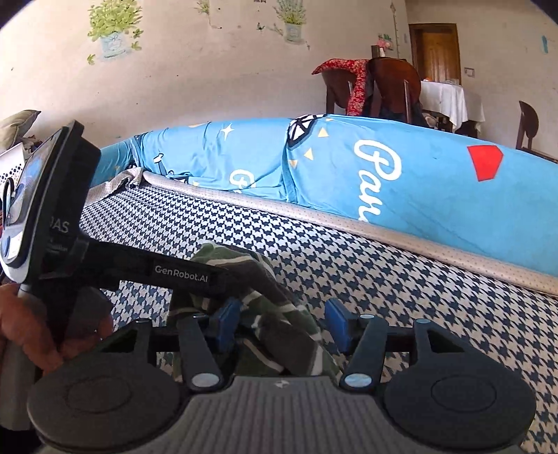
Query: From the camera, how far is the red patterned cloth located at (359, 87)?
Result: 1264 mm.
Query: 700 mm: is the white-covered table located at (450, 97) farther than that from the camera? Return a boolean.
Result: True
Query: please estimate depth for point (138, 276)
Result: 127 mm.
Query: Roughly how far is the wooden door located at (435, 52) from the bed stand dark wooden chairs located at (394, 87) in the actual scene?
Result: 3077 mm.
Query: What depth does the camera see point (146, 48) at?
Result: 974 mm.
